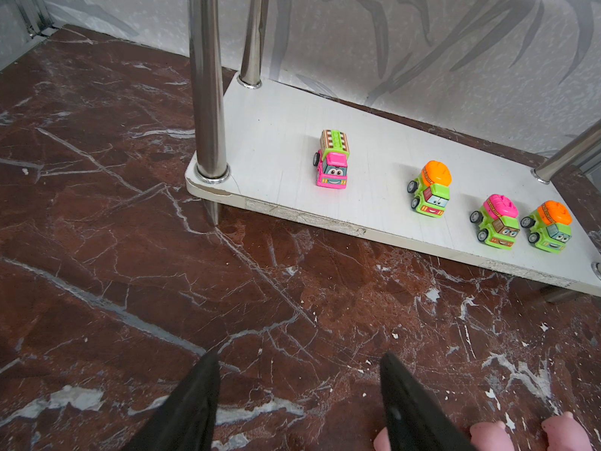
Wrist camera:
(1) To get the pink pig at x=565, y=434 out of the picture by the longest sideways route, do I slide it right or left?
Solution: left
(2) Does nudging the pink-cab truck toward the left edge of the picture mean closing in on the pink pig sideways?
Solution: no
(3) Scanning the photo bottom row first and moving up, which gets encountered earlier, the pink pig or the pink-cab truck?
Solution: the pink pig
